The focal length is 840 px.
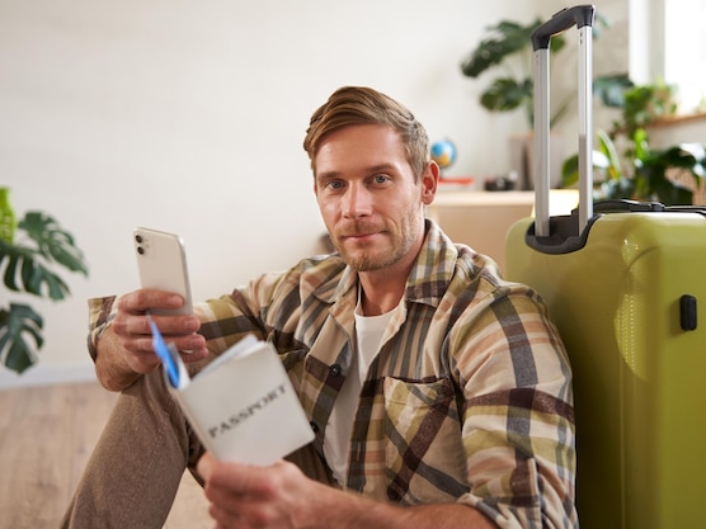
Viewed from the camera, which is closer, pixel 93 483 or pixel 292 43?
pixel 93 483

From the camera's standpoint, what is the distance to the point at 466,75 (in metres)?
4.04

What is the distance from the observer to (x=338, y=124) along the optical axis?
1.35 m

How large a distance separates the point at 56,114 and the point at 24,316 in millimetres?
1060

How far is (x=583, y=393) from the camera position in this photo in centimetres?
121

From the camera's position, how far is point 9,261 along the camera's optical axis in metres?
3.08

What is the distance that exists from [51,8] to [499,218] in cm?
217

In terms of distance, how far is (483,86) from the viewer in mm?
4308

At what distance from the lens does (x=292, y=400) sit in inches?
33.8

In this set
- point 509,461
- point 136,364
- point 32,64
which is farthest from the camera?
point 32,64

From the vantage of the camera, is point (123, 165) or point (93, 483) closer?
point (93, 483)

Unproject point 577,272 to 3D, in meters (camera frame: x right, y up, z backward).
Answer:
(0.33, -0.01, -1.23)

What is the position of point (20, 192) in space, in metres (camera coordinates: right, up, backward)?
(-1.47, 0.32, -3.72)

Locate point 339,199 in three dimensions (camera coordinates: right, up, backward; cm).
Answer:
(-2, 11, -136)

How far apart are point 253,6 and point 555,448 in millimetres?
3346

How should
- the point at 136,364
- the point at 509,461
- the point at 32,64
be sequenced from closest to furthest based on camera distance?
the point at 509,461, the point at 136,364, the point at 32,64

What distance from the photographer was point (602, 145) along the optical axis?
3.25 meters

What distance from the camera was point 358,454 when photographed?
50.4 inches

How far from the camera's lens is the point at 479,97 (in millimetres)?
4270

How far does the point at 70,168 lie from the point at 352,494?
316cm

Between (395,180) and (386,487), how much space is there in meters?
0.48

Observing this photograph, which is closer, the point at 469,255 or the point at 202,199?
the point at 469,255

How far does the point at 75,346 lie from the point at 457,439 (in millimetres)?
2984
